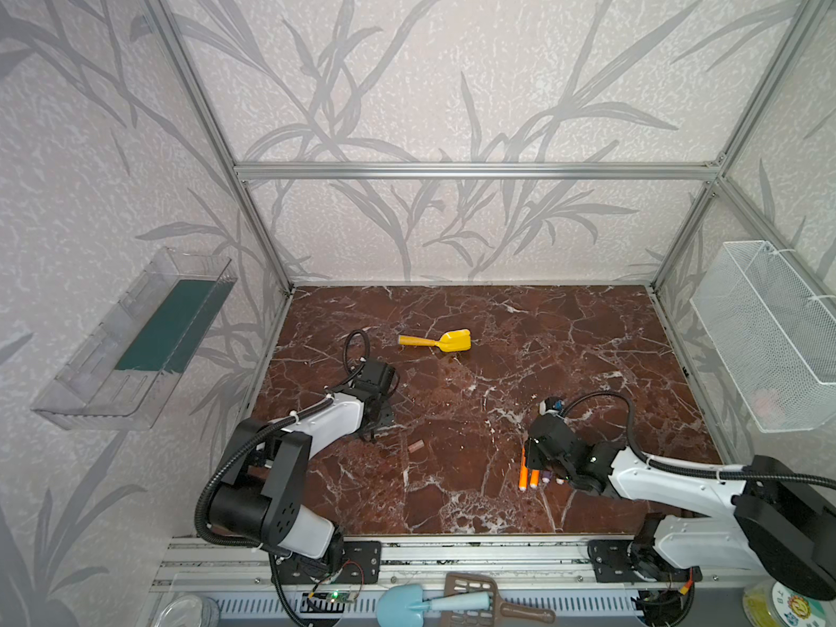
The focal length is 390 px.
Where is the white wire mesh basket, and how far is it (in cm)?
(802, 369), 62.2 cm
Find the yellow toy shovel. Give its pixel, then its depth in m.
(455, 340), 1.102 m
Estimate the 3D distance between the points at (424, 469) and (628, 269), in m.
0.89
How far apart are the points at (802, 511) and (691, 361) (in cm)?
72.9
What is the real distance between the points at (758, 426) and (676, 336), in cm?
47.4
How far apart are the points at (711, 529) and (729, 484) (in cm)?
13.0
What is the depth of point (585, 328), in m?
1.13
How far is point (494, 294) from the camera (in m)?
1.22
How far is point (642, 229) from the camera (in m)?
1.14
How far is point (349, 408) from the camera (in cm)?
62.8
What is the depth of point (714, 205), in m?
1.02
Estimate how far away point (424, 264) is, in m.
1.23
